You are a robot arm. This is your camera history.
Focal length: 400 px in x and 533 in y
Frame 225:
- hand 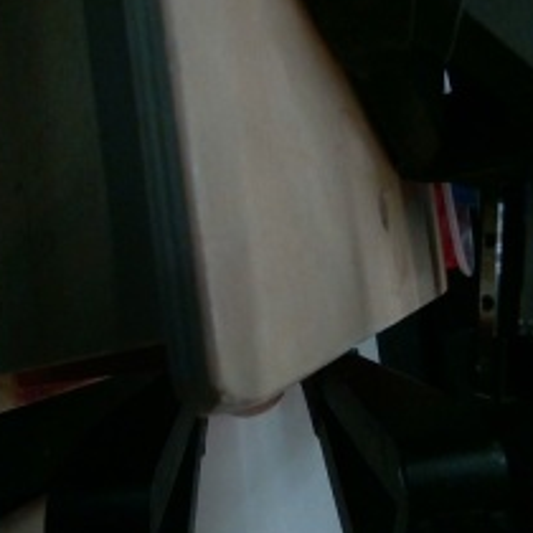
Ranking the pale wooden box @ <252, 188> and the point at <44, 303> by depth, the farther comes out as the point at <44, 303>.
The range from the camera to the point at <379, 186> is 116 mm.
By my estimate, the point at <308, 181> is 78 mm from the camera.
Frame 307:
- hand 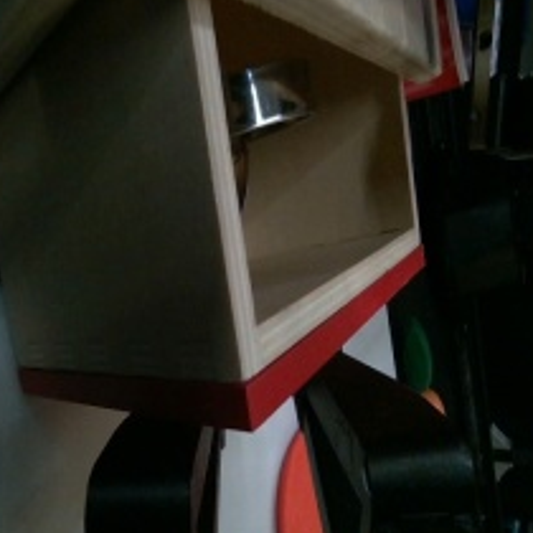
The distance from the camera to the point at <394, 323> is 359 mm.
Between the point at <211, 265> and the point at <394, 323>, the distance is 320 mm.
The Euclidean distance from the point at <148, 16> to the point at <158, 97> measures 10 mm.
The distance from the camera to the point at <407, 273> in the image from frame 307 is 137 mm.
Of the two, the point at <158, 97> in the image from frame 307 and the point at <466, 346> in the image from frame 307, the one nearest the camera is the point at <158, 97> in the image from frame 307.
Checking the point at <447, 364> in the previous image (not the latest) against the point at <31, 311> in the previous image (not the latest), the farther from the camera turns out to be the point at <447, 364> in the previous image (not the latest).
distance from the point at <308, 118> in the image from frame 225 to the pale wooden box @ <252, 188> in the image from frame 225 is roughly 26 mm
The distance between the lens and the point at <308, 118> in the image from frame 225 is 81 mm.
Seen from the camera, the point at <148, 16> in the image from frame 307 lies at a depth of 67 mm.
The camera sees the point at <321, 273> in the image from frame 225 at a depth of 78 mm.
